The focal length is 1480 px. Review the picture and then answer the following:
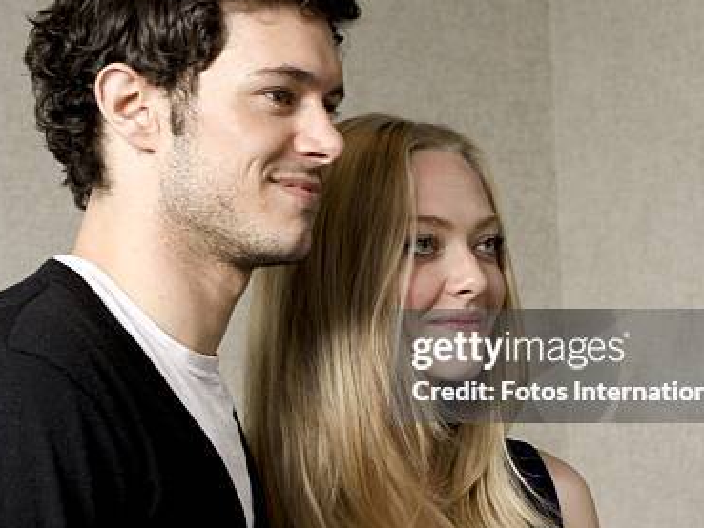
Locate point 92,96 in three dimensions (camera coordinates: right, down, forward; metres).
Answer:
(-0.27, -0.18, 1.53)

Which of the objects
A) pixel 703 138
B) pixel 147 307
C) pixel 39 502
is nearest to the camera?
pixel 39 502

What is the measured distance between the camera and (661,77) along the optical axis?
3.07m

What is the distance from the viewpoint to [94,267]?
4.63 ft

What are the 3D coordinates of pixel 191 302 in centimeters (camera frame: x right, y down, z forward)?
(-16, 4, 144)

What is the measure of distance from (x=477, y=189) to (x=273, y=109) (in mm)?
367

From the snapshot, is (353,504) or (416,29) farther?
(416,29)

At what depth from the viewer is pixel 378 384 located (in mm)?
1669

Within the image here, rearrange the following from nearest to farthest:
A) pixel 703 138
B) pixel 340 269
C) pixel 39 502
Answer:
1. pixel 39 502
2. pixel 340 269
3. pixel 703 138

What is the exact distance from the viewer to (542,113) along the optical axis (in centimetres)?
348

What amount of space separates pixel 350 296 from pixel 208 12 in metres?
0.40

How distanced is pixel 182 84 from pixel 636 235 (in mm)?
1885

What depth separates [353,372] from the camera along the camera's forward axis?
1.67 metres

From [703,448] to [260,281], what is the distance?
145cm

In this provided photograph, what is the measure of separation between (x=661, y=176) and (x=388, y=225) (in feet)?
5.00

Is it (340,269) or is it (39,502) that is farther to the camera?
(340,269)

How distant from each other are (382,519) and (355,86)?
180 cm

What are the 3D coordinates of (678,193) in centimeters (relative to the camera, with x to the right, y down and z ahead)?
(66, -14, 303)

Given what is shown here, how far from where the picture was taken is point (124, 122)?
1477mm

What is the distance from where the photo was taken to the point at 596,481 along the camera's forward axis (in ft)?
10.8

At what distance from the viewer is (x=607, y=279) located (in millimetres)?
3280

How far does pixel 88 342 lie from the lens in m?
1.29
